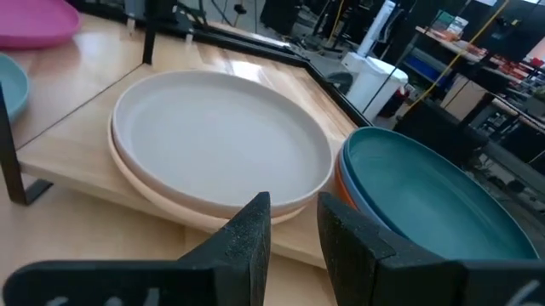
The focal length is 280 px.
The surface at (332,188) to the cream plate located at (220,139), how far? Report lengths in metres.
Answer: Around 0.112 metres.
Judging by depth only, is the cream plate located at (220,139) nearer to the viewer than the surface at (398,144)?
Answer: yes
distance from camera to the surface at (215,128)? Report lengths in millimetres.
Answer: The depth is 250 millimetres.
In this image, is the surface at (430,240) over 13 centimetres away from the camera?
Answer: yes
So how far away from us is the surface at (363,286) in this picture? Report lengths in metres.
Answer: The depth is 0.066 metres.
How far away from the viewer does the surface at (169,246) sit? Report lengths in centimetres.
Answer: Maybe 21.5 centimetres.
